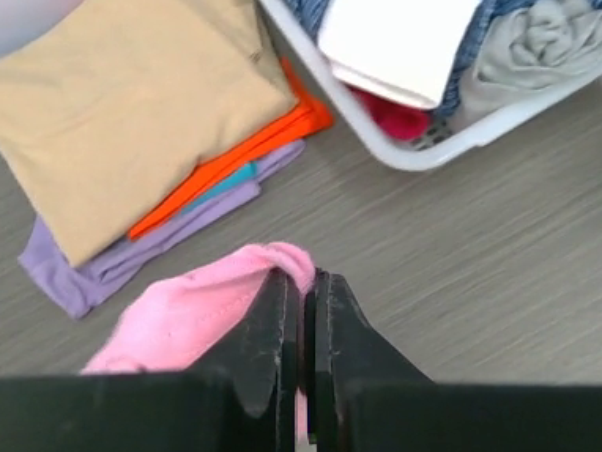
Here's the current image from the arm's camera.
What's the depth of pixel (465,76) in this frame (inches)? It's about 16.5in away.
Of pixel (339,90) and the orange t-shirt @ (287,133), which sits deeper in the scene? My answer is the orange t-shirt @ (287,133).
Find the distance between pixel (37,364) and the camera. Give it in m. Roughly 0.540m from the viewpoint.
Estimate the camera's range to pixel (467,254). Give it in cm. Maybe 49.0cm.
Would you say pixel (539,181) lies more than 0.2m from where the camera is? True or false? true
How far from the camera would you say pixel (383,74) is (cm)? Somewhere near 40.6cm.
